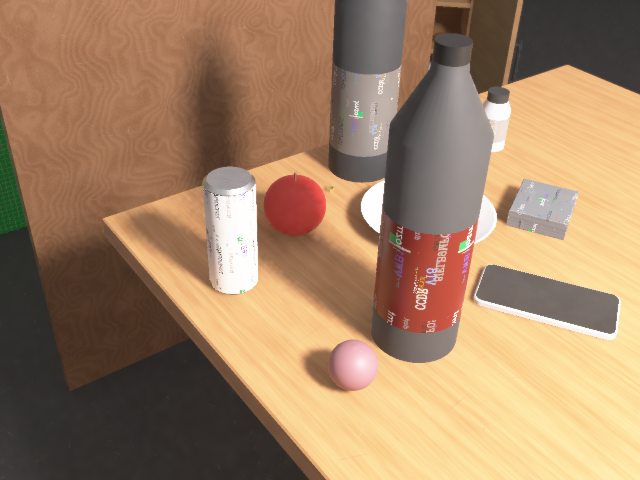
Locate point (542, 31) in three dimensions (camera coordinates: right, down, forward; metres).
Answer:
(0.978, -0.917, 3.269)

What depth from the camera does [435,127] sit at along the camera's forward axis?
0.592 m

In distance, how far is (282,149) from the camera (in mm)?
1529

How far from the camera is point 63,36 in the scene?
1.142m

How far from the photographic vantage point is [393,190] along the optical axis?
0.640 metres

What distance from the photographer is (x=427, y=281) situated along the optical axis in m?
0.670

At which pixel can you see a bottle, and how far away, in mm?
(431, 208), 624 mm

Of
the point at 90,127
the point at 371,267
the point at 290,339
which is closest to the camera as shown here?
the point at 290,339

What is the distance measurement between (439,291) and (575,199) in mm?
350

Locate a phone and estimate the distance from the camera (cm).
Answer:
(548, 301), 79.9 cm

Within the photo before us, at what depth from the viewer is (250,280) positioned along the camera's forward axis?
2.624ft

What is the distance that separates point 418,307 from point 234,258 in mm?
203

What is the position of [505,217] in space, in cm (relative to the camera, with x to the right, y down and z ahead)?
(23.5, -2.9, 94.3)

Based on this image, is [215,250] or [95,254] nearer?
[215,250]

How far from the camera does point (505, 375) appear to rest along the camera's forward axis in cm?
72.0

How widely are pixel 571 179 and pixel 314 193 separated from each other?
1.275ft

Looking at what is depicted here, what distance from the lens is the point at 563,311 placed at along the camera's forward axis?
0.786 m

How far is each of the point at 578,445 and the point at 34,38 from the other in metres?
0.938

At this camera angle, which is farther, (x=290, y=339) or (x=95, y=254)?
(x=95, y=254)
